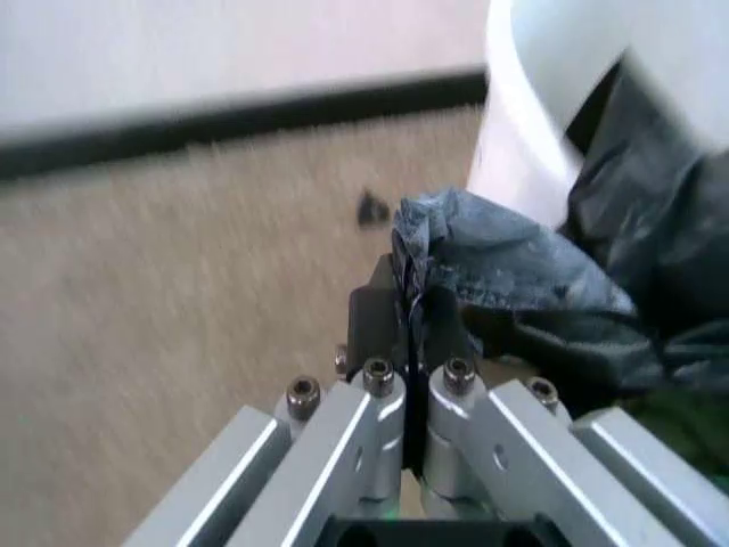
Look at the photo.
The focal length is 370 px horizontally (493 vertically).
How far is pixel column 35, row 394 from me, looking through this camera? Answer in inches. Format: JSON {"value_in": 13.3}
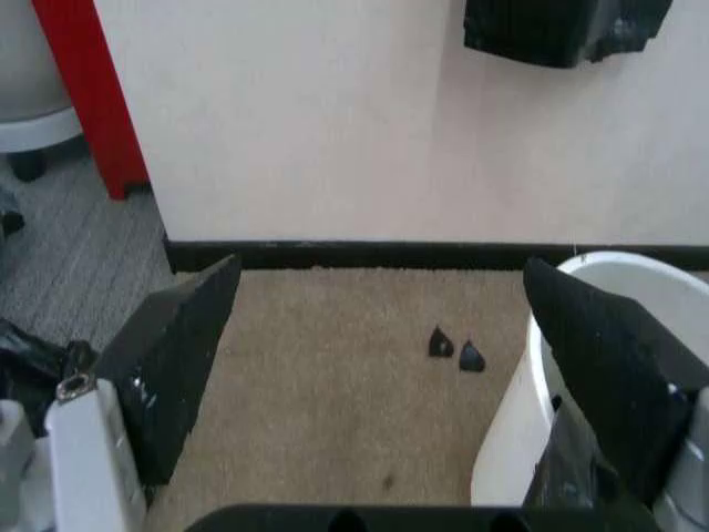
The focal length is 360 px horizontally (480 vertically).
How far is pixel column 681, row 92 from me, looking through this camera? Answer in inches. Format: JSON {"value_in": 21.2}
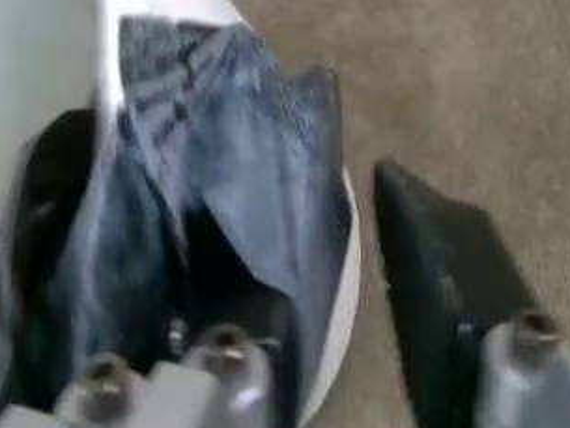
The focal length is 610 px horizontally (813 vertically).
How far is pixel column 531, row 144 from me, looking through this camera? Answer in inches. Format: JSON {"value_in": 13.4}
